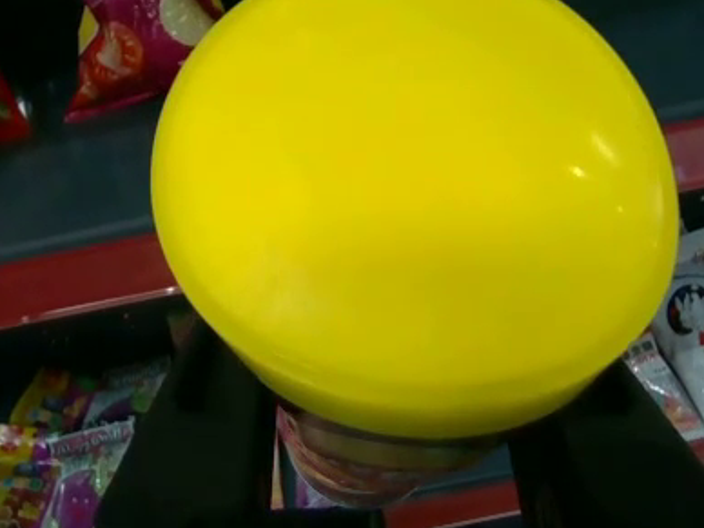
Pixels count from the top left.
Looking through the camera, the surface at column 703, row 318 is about 66 centimetres away.
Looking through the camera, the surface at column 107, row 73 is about 45 centimetres away.
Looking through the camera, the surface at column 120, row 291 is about 33 centimetres away.
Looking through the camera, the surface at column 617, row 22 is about 42 centimetres away.
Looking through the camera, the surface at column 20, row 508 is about 66 centimetres away.
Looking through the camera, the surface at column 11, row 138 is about 47 centimetres away.
